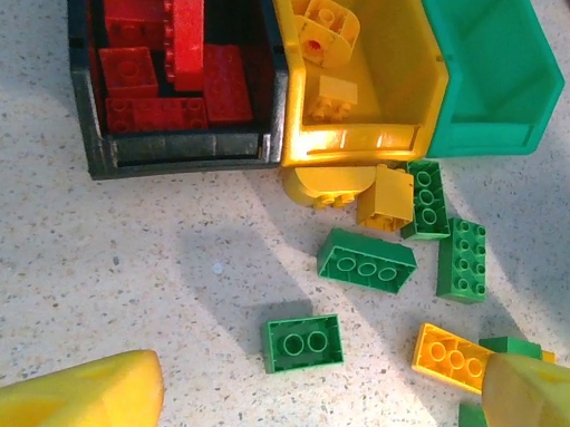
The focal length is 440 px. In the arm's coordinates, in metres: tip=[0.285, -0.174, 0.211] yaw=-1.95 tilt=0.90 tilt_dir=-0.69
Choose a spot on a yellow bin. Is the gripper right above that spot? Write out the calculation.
Yellow bin: pixel (396, 66)
Spot straight below the gripper: (205, 379)
Offset right in the image ≈ 0.124 m
Offset up in the image ≈ 0.242 m
Image right, in the arm's axes = (cos(yaw), sin(yaw)) = (cos(-1.95), sin(-1.95)) = (-0.370, -0.929)
Image up, in the arm's axes = (-sin(yaw), cos(yaw)) = (0.929, -0.370)
Move = offset right × image right + offset up × image up = 0.124 × (-0.370, -0.929) + 0.242 × (0.929, -0.370) = (0.179, -0.205) m
New position = tip + move = (0.285, -0.174) + (0.179, -0.205) = (0.464, -0.379) m
Distance to move = √(0.179² + (-0.205)²) = 0.272 m
Lined up (within 0.02 m)? 0.272 ≥ 0.02, so no
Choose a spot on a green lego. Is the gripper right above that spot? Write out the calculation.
Green lego: pixel (372, 262)
Spot straight below the gripper: (205, 379)
Offset right in the image ≈ 0.104 m
Offset up in the image ≈ 0.078 m
Image right, in the arm's axes = (cos(yaw), sin(yaw)) = (cos(-1.95), sin(-1.95)) = (-0.370, -0.929)
Image up, in the arm's axes = (-sin(yaw), cos(yaw)) = (0.929, -0.370)
Move = offset right × image right + offset up × image up = 0.104 × (-0.370, -0.929) + 0.078 × (0.929, -0.370) = (0.034, -0.125) m
New position = tip + move = (0.285, -0.174) + (0.034, -0.125) = (0.319, -0.299) m
Distance to move = √(0.034² + (-0.125)²) = 0.130 m
Lined up (within 0.02 m)? 0.130 ≥ 0.02, so no
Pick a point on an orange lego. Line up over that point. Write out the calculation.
Orange lego: pixel (445, 357)
Spot straight below the gripper: (205, 379)
Offset right in the image ≈ 0.164 m
Offset up in the image ≈ 0.017 m
Image right, in the arm's axes = (cos(yaw), sin(yaw)) = (cos(-1.95), sin(-1.95)) = (-0.370, -0.929)
Image up, in the arm's axes = (-sin(yaw), cos(yaw)) = (0.929, -0.370)
Move = offset right × image right + offset up × image up = 0.164 × (-0.370, -0.929) + 0.017 × (0.929, -0.370) = (-0.045, -0.159) m
New position = tip + move = (0.285, -0.174) + (-0.045, -0.159) = (0.240, -0.333) m
Distance to move = √((-0.045)² + (-0.159)²) = 0.165 m
Lined up to begin with (within 0.02 m)? 0.165 ≥ 0.02, so no
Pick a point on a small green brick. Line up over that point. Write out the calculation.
Small green brick: pixel (463, 264)
Spot straight below the gripper: (205, 379)
Offset right in the image ≈ 0.186 m
Offset up in the image ≈ 0.086 m
Image right, in the arm's axes = (cos(yaw), sin(yaw)) = (cos(-1.95), sin(-1.95)) = (-0.370, -0.929)
Image up, in the arm's axes = (-sin(yaw), cos(yaw)) = (0.929, -0.370)
Move = offset right × image right + offset up × image up = 0.186 × (-0.370, -0.929) + 0.086 × (0.929, -0.370) = (0.011, -0.205) m
New position = tip + move = (0.285, -0.174) + (0.011, -0.205) = (0.296, -0.379) m
Distance to move = √(0.011² + (-0.205)²) = 0.205 m
Lined up to begin with (within 0.02 m)? 0.205 ≥ 0.02, so no
